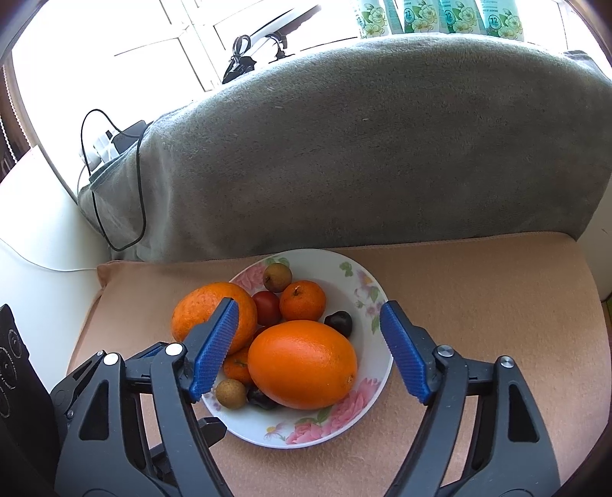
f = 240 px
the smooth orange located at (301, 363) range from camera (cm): 12.2
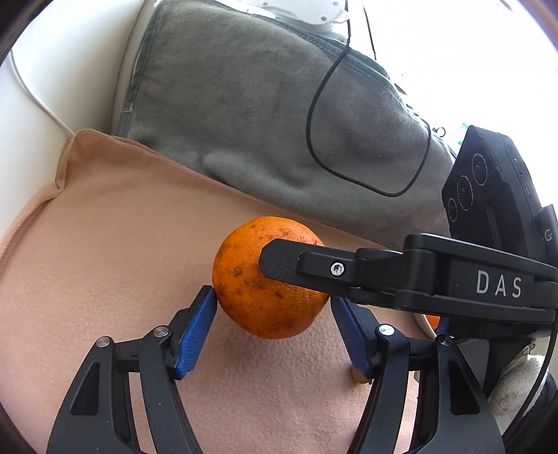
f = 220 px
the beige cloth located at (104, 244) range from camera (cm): 12.6
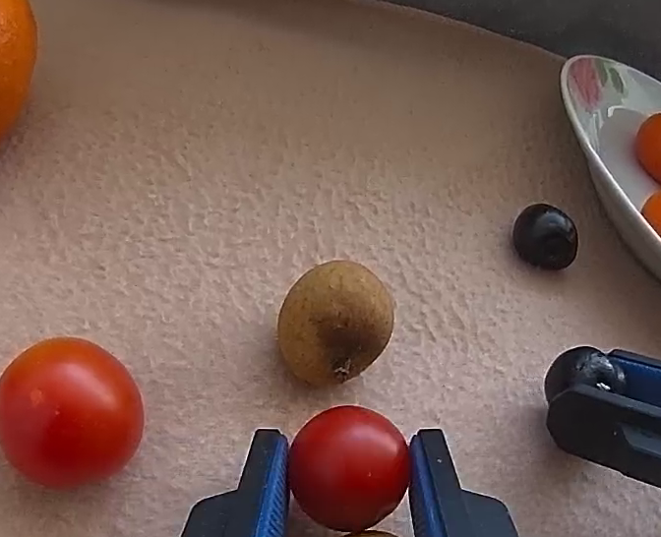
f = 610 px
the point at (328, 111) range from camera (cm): 21.7
